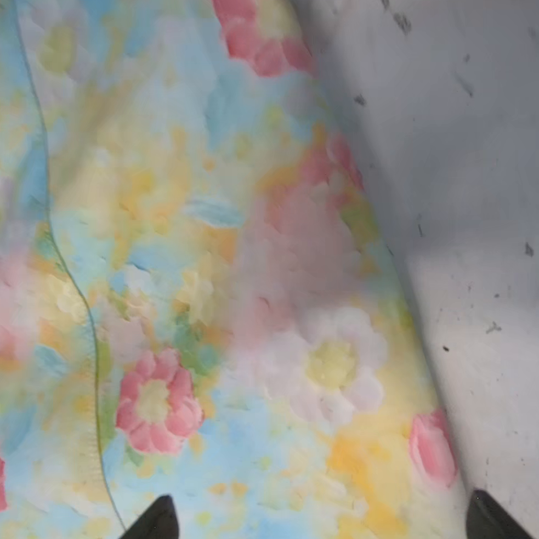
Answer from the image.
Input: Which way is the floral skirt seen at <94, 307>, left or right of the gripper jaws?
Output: left
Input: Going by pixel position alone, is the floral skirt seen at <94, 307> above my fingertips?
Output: yes
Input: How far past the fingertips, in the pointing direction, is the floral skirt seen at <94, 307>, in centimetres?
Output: 10.7
